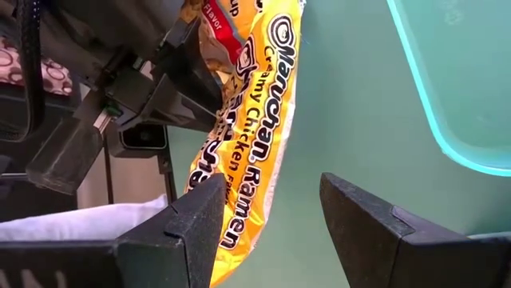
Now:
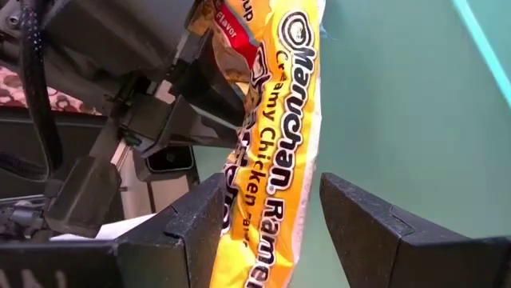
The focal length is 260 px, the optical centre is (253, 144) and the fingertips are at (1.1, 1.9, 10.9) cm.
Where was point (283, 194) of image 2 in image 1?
[261, 164]
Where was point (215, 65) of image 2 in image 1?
[198, 52]
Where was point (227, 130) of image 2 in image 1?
[204, 113]
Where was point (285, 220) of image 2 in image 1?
[260, 186]
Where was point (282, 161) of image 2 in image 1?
[262, 136]
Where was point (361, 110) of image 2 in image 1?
[325, 107]
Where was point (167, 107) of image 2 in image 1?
[151, 83]
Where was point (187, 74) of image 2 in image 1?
[170, 57]
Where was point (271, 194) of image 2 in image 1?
[252, 163]
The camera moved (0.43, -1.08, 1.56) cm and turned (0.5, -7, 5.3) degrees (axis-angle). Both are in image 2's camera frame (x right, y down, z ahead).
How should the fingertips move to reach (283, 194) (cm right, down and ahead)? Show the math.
Same point in image 1: (261, 164)
Lens distortion: small
Corrected for the turn = (261, 164) rotated by (-0.5, 7, -5.3) degrees = (295, 164)
Disparity in y = 164 − 194 = -30 px
Pixels from centre = 164 − 144 = 20 px
Depth = (focal length × move down − pixels from centre × move ahead) ÷ disparity = (260 × (-1.08) − 20 × 1.56) ÷ (-30) = (-280.8 − 31.2) ÷ (-30) = -312 ÷ (-30) = 10.4 cm
Right of the camera = (x − centre x) × depth ÷ focal length = (283 − 253) × 10.4 ÷ 260 = 1.2 cm
Down from the camera = (y − centre y) × depth ÷ focal length = (194 − 144) × 10.4 ÷ 260 = 2.0 cm
From the fingertips = (right, down, depth) − fingertips = (1.2, 2.0, 10.4) − (1.1, 1.9, 10.9) = (0.1, 0.1, -0.5) cm
Between the fingers? yes
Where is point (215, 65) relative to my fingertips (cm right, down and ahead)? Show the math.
Same point in image 1: (198, 52)
Lens distortion: small
Corrected for the turn = (198, 52) rotated by (-0.5, 7, -5.3) degrees = (223, 60)
Disparity in x = 223 − 215 = 8 px, too small to triangulate
Depth by eye ≈ 18.9 cm
Right of the camera = (x − centre x) × depth ÷ focal length = (215 − 253) × 18.9 ÷ 260 = -2.8 cm
Down from the camera = (y − centre y) × depth ÷ focal length = (65 − 144) × 18.9 ÷ 260 = -5.7 cm
From the fingertips = (right, down, depth) − fingertips = (-2.8, -5.7, 18.9) − (1.1, 1.9, 10.9) = (-3.9, -7.6, 8.0) cm
Between the fingers? no
